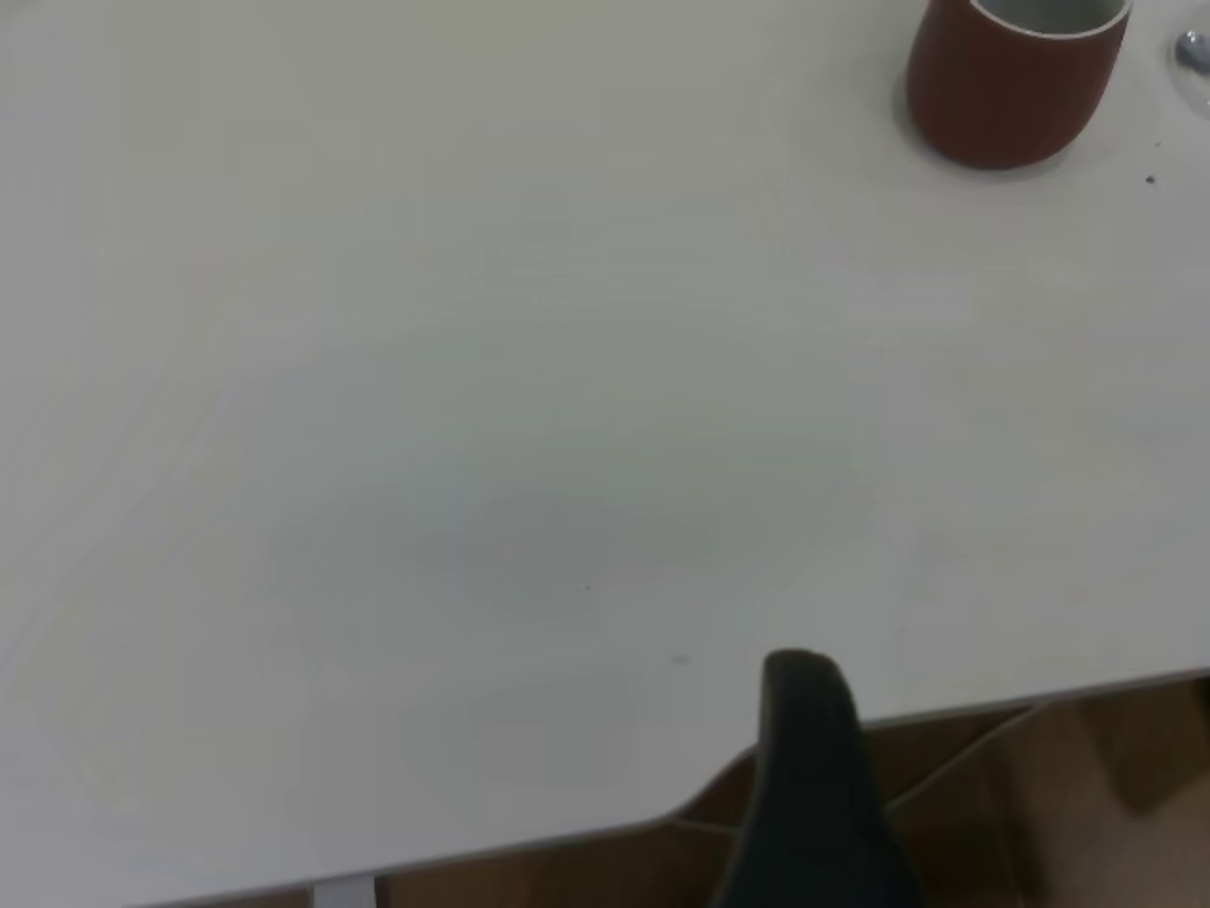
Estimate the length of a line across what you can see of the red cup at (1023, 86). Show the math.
Real size ≈ 9.1 cm
Edges: (904, 86), (1106, 86)
Size in pixels = 1106 − 904 = 202 px
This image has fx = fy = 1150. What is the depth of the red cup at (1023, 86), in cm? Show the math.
Distance = focal length × real size / size in pixels = 1150 × 9.1 / 202 = 51.8 cm
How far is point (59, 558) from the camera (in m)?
0.475
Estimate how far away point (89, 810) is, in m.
0.435
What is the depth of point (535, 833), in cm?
43.6
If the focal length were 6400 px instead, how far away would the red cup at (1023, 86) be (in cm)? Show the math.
Distance = focal length × real size / size in pixels = 6400 × 9.1 / 202 = 288.3 cm
